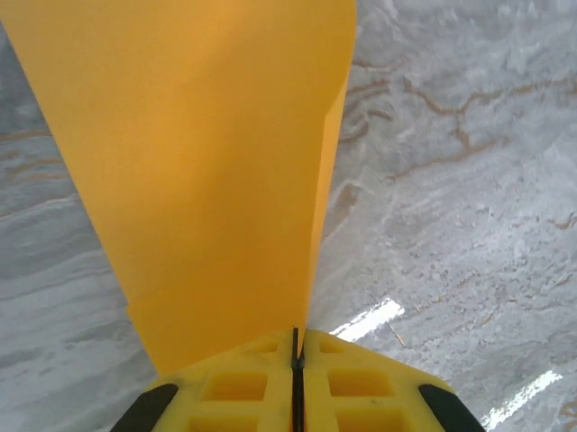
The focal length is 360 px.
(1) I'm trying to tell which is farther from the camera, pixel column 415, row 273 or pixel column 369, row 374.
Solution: pixel column 415, row 273
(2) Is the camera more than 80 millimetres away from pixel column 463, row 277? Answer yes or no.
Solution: Yes
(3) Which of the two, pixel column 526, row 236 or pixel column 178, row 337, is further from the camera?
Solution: pixel column 526, row 236
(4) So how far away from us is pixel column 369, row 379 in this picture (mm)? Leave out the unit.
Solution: 69
